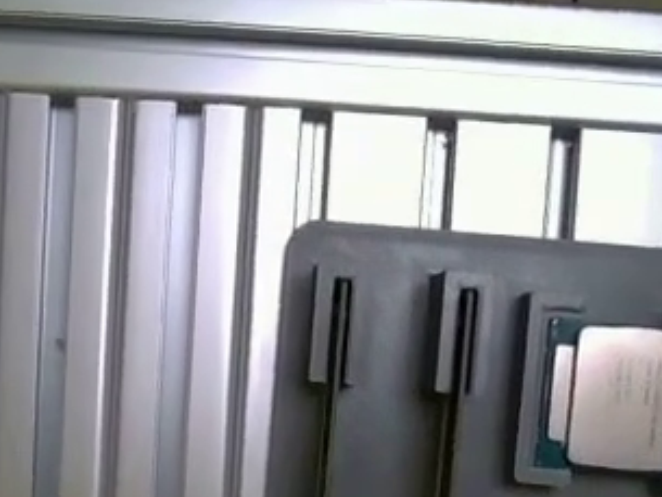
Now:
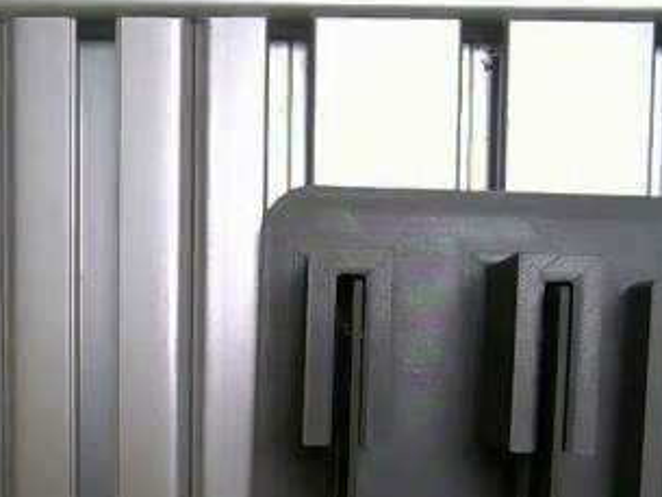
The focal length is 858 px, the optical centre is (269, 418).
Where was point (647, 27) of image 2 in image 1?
[547, 128]
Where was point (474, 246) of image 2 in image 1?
[423, 264]
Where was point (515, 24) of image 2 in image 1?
[461, 122]
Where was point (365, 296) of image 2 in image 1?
[350, 292]
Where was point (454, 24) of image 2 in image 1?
[422, 120]
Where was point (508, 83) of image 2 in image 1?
[456, 159]
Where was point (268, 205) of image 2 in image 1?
[293, 231]
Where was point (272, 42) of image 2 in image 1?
[302, 124]
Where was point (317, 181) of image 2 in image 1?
[328, 217]
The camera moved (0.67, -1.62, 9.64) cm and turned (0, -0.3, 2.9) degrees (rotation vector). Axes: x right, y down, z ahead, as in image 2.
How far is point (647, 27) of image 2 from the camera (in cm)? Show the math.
Match in image 1: (547, 128)
Lens distortion: small
Corrected for the turn = (547, 128) rotated by (0, 0.3, -2.9) degrees = (537, 114)
Shift in x = 537 - 647 = -110 px
Pixels from centre = 537 - 269 = 268 px
Depth = (focal length × move right - pixels from centre × move ahead) / shift = (858 × 0.67 - 268 × 9.64) / (-110) = (574.86 - 2583.52) / (-110) = -2008.66 / (-110) = 18.3 cm
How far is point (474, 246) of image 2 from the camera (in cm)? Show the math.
Match in image 1: (423, 264)
Lens distortion: small
Corrected for the turn = (423, 264) rotated by (0, 0.3, -2.9) degrees = (420, 256)
Shift in x = 420 - 474 = -54 px
Pixels from centre = 420 - 269 = 151 px
Depth = (focal length × move right - pixels from centre × move ahead) / shift = (858 × 0.67 - 151 × 9.64) / (-54) = (574.86 - 1455.64) / (-54) = -880.78 / (-54) = 16.3 cm
